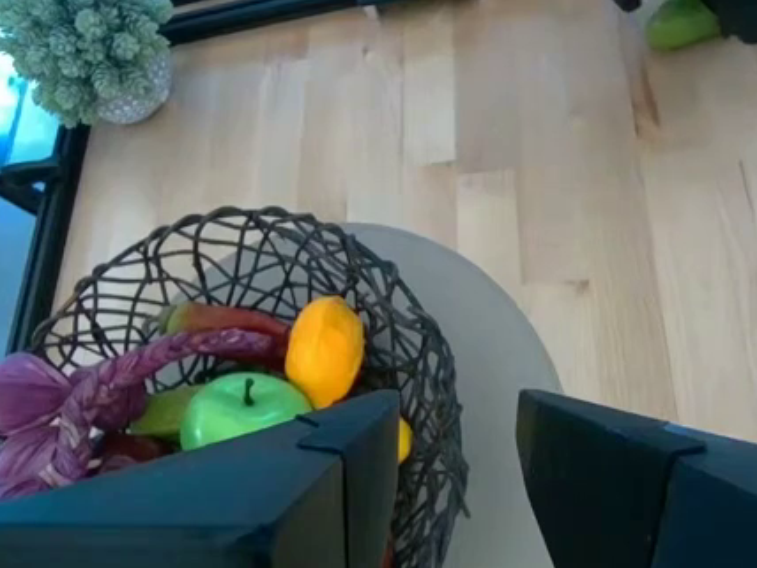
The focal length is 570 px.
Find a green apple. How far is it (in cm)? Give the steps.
Pixel: (241, 407)
Endpoints: (180, 420), (296, 387)
Size in pixels = √((296 - 180)² + (420 - 387)²) = 121 px
Actual size ≈ 7.0 cm
Depth = focal length × actual size / size in pixels = 570 × 7.0 / 121 = 33.0 cm
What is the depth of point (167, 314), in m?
0.413
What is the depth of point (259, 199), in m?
0.507
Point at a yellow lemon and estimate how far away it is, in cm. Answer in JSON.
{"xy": [326, 347], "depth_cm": 36.1}
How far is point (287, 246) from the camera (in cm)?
44.5
